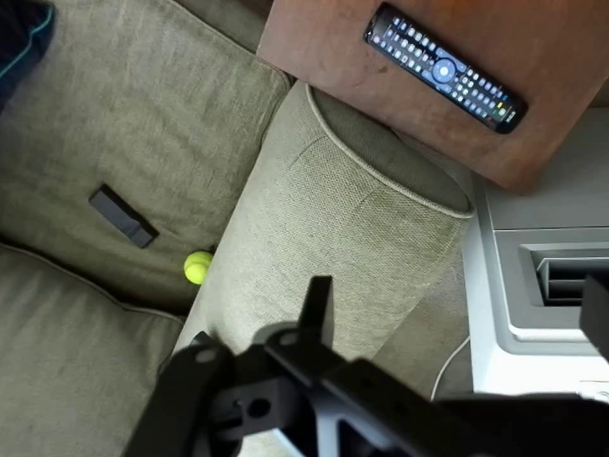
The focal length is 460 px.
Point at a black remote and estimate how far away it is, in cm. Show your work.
Position in the image: (410, 46)
Endpoints: (433, 87), (456, 54)
Span in the image = √((456 − 433)² + (87 − 54)²) = 40 px
Physical span ≈ 4.7 cm
Distance from the camera = focal length × physical span ÷ span in the image = 460 × 4.7 ÷ 40 = 54.0 cm
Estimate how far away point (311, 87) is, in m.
0.610
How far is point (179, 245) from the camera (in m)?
0.875
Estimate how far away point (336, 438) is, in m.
0.098
